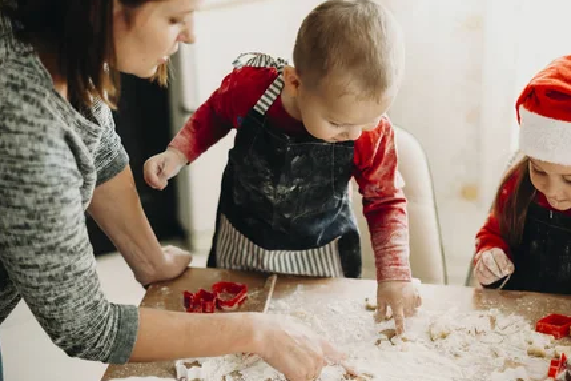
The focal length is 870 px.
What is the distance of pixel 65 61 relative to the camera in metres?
1.06

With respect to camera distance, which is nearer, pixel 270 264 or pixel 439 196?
pixel 270 264

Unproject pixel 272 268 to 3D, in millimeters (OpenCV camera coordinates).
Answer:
(-25, 144, 1630)

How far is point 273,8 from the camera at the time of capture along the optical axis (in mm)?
2557

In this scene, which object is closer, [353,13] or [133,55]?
[133,55]

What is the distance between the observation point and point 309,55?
4.52 ft

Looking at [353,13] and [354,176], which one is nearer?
[353,13]

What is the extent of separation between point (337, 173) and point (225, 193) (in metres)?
0.25

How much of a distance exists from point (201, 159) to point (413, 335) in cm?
151

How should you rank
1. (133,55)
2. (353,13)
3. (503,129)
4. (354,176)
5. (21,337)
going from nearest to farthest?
(133,55)
(353,13)
(354,176)
(503,129)
(21,337)

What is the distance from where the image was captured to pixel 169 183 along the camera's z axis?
294cm

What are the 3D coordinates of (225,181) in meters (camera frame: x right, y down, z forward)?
(-0.12, -0.02, 1.70)

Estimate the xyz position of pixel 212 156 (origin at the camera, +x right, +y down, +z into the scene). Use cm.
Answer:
(-23, -11, 278)

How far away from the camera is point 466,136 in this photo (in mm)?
2298

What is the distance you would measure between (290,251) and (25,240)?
67cm

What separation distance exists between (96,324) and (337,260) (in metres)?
0.65

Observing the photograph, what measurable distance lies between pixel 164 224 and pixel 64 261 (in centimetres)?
193

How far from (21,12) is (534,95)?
84 centimetres

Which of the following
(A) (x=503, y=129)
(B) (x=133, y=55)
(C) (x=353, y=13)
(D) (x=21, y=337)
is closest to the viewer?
(B) (x=133, y=55)

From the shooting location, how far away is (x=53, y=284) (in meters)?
1.08

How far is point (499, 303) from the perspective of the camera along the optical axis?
4.76ft

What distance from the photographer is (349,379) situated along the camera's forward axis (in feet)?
4.29

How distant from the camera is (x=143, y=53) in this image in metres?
1.09
